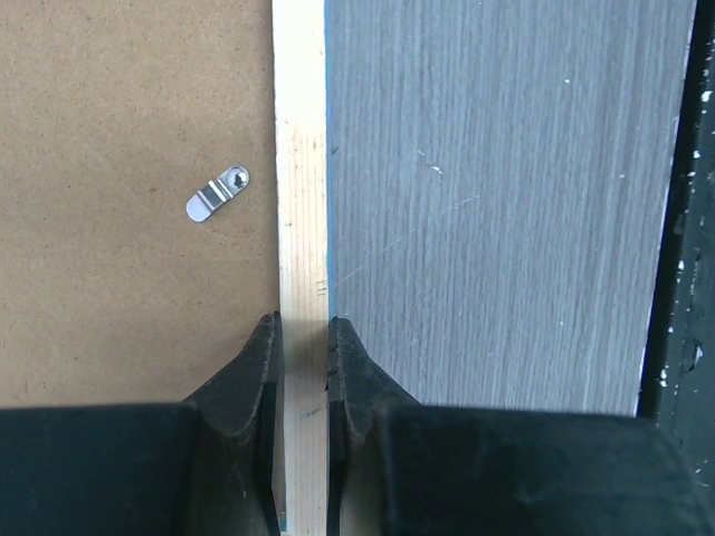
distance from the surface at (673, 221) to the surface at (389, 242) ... 6 inches
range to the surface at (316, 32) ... 5 inches
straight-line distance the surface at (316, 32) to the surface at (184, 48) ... 4 inches
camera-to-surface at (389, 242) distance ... 9 inches
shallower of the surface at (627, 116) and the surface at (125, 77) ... The surface at (125, 77)
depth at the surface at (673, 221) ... 10 inches
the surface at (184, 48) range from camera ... 8 inches
